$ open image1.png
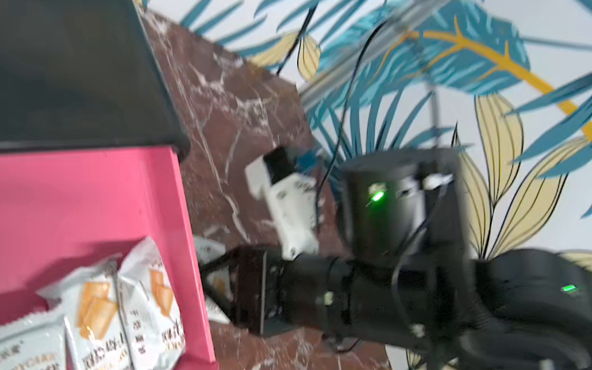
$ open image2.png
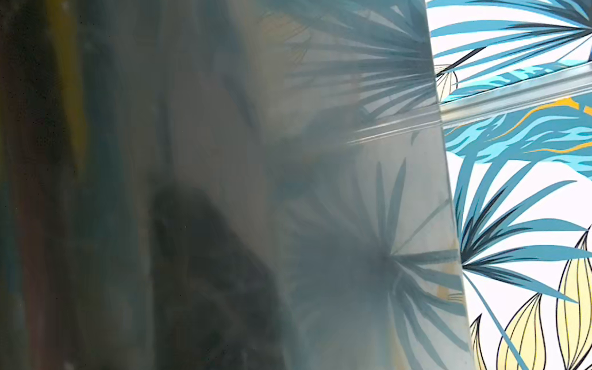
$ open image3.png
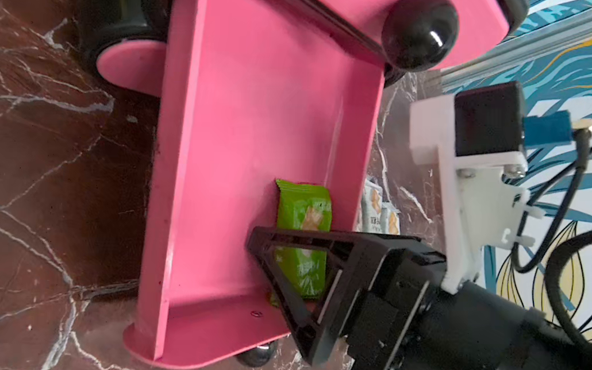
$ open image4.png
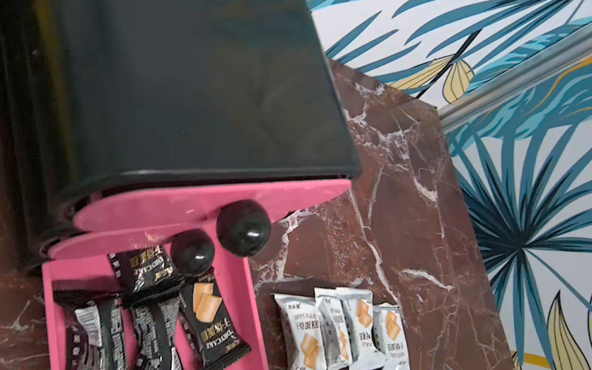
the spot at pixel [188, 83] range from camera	18 cm
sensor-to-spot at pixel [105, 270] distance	28 cm
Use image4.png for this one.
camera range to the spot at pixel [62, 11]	16 cm
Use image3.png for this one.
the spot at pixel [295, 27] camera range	25 cm
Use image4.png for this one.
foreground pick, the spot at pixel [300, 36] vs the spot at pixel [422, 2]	The spot at pixel [300, 36]
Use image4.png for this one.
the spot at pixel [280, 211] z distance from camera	26 cm
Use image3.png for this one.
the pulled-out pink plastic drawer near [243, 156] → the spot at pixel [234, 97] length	3 cm
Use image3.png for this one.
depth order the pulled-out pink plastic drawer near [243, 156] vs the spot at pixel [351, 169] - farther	The spot at pixel [351, 169]
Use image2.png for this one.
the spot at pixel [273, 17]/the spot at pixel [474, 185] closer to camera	The spot at pixel [273, 17]
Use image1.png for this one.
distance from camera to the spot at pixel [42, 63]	17 cm
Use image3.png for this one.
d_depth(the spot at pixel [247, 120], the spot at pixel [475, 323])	3 cm
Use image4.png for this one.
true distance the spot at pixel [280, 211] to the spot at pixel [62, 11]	16 cm
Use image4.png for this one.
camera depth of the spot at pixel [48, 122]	16 cm
